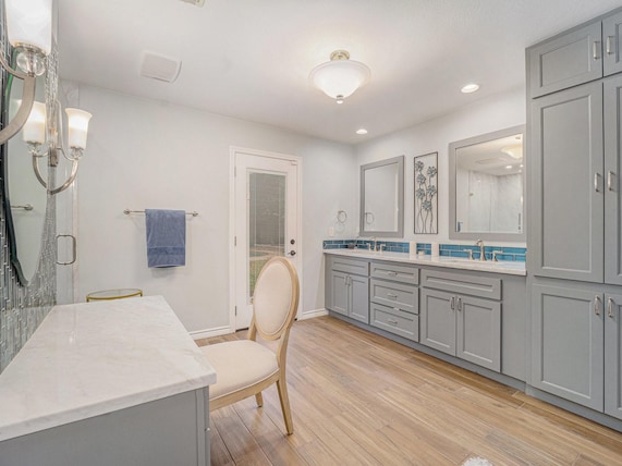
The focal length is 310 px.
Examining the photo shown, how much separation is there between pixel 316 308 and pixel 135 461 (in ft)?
11.5

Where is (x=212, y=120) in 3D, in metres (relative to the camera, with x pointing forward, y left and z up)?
(3.35, 1.06, 1.22)

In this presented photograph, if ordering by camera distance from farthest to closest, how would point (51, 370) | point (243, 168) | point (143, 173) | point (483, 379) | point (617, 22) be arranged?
point (243, 168)
point (143, 173)
point (483, 379)
point (617, 22)
point (51, 370)

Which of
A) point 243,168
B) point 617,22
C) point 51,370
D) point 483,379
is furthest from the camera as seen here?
point 243,168

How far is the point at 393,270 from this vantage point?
318cm

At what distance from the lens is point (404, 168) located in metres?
3.80

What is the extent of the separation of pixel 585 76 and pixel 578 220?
34.8 inches

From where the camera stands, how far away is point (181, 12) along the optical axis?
71.8 inches

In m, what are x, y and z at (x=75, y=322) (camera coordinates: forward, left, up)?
(1.26, 0.95, -0.36)

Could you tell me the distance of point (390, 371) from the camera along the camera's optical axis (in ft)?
8.41

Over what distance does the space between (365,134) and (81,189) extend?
320cm

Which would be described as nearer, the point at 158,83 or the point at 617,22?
the point at 617,22

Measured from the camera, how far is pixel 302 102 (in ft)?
10.0

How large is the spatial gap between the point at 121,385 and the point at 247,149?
3131 millimetres

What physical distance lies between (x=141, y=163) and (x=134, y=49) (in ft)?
3.51

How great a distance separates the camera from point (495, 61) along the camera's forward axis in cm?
231

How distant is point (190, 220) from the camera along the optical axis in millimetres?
3222

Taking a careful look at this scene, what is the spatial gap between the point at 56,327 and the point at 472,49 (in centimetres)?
285

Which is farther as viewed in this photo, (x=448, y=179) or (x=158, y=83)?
(x=448, y=179)

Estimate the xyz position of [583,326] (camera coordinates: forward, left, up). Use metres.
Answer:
(1.89, -1.69, -0.58)

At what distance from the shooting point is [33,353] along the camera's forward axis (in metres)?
0.95

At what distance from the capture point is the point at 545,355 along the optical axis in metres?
2.07

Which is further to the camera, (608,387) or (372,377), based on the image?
(372,377)
